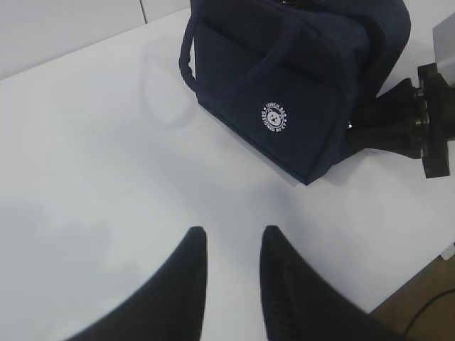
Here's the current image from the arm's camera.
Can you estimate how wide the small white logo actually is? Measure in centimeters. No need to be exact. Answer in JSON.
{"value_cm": 3}

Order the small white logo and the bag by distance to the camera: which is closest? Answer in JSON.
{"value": "bag"}

